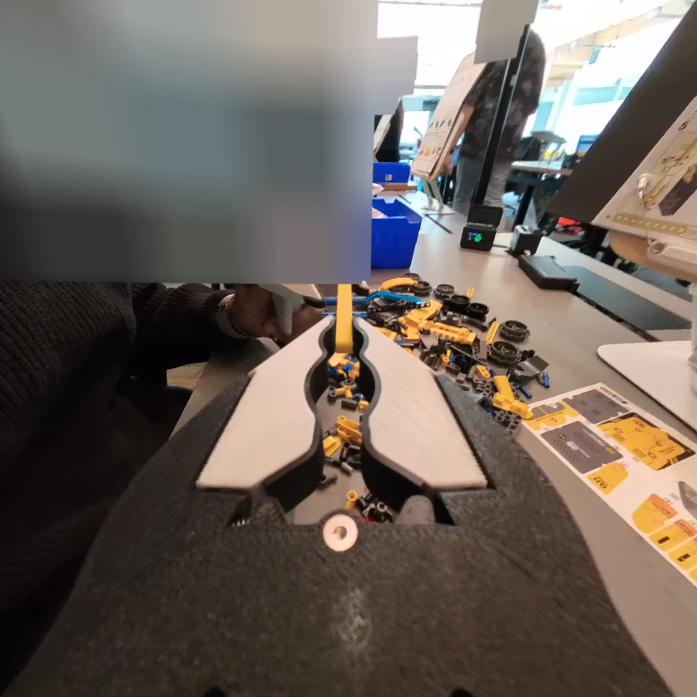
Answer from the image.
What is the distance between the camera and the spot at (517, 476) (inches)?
2.6 in.
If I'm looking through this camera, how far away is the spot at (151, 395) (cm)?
38.5 cm.
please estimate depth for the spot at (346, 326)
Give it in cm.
14.3 cm.
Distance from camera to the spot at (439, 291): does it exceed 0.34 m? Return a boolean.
True
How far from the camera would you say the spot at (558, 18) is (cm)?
442.7 cm.
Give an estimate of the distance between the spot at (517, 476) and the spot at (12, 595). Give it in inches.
11.5 in.
